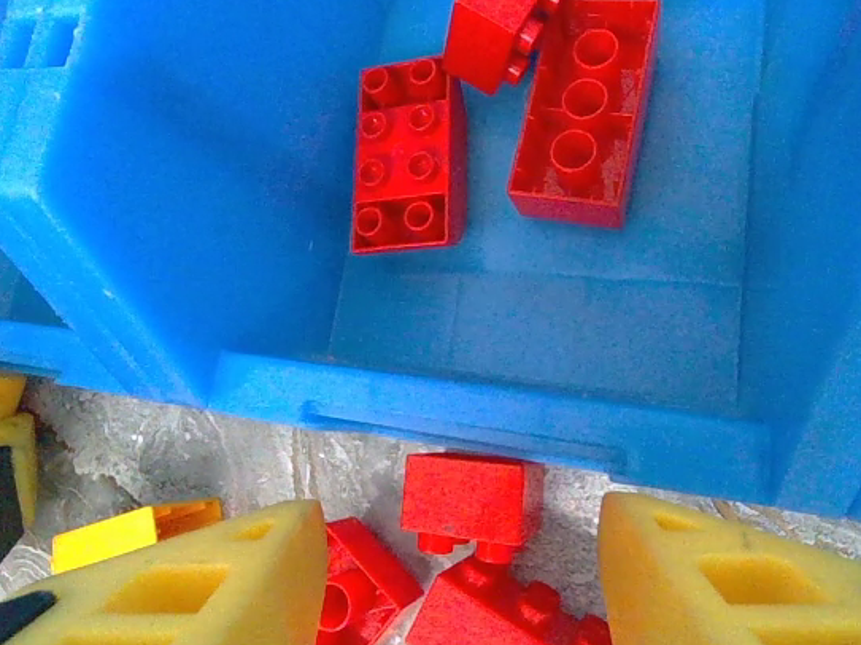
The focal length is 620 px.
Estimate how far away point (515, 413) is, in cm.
13.4
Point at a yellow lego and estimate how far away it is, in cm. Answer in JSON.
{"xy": [142, 528], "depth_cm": 18.1}
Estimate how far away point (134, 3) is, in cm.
12.7
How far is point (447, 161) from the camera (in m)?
0.186
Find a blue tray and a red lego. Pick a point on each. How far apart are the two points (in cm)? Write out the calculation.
Blue tray: pixel (752, 345), depth ≈ 15.1 cm
Red lego: pixel (572, 172), depth ≈ 17.0 cm
Difference across the image ≈ 6.1 cm
Depth difference = 17.0 - 15.1 = 1.9 cm
Straight-line distance = √(difference across the image² + depth difference²) = √(6.1² + 1.9²) = 6.4 cm
